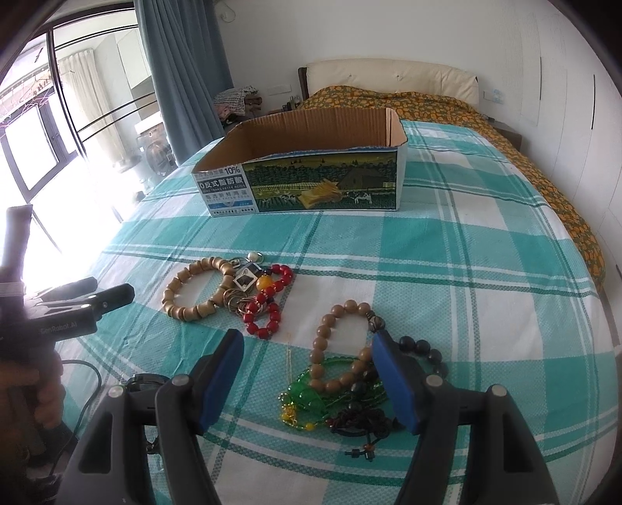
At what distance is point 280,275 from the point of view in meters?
0.239

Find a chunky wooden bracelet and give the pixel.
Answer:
(194, 287)

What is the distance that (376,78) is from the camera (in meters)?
1.556

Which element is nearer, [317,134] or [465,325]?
[465,325]

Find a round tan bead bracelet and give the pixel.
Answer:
[338,345]

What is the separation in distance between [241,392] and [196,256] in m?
0.192

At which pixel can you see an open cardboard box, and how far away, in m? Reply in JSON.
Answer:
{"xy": [306, 182], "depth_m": 0.274}

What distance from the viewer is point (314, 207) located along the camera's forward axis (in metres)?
0.301

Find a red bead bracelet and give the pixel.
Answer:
(269, 301)

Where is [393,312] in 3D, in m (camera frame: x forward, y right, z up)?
(0.192, 0.074, -0.037)

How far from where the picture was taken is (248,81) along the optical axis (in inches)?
76.73

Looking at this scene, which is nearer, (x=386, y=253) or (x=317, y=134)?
(x=386, y=253)

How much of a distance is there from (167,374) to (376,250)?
244 mm

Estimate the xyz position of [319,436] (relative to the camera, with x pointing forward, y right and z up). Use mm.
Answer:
(136, 9, -116)

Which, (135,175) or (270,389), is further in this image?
(135,175)

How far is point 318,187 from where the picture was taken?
27.7cm

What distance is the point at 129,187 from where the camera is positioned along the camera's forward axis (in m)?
2.276

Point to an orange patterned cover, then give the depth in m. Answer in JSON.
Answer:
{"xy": [427, 101], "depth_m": 1.474}

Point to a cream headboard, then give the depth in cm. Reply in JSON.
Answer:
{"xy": [388, 74], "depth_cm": 149.6}

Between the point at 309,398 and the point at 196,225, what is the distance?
30.4 cm

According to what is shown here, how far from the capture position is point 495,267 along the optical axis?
196mm

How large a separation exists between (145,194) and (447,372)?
3255 millimetres

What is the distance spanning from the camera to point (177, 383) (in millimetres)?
68
